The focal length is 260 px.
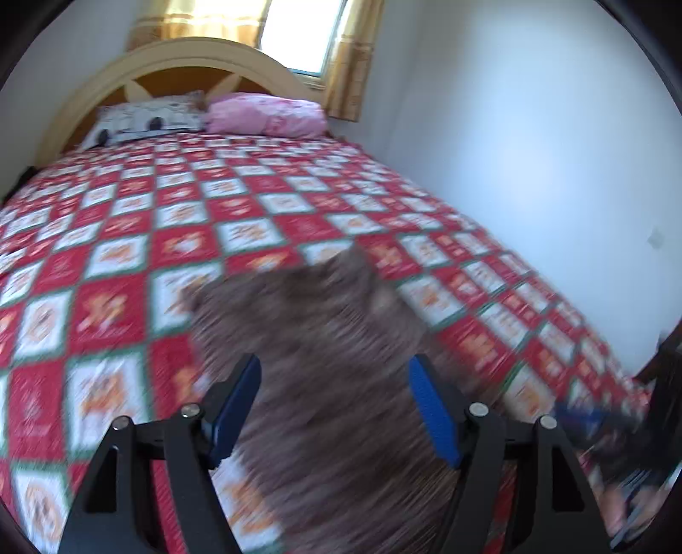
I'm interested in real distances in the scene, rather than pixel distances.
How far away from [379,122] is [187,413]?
2.077 meters

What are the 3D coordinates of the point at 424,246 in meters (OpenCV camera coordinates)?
(0.176, -0.087, 0.485)

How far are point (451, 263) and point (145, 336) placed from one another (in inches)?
19.36

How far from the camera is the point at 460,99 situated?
3.697 feet

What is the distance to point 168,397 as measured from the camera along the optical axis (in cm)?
16.3

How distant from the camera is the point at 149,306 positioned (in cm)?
22.2

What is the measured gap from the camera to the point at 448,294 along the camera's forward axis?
38.2 centimetres

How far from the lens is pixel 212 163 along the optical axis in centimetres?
57.5

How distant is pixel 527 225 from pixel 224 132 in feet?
4.772

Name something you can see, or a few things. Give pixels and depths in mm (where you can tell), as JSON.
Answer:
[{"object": "curved wooden headboard", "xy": [170, 56]}, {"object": "red teddy-bear bedspread", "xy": [127, 238], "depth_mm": 289}, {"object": "pink pillow", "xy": [264, 114], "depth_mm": 942}, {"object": "grey patterned pillow", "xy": [141, 119], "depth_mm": 734}, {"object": "white wall", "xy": [532, 149], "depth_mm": 848}, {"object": "brown knitted garment", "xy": [323, 366], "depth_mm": 220}]

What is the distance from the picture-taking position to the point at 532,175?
2.932ft

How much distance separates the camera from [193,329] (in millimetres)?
213

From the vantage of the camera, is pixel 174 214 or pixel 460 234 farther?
pixel 460 234

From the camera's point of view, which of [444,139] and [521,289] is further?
[444,139]

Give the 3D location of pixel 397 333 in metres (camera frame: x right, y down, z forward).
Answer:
(0.067, 0.046, 0.268)

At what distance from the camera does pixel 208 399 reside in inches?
2.93

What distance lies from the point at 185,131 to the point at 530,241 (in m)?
1.659

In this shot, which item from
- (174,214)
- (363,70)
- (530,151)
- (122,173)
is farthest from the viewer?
(363,70)
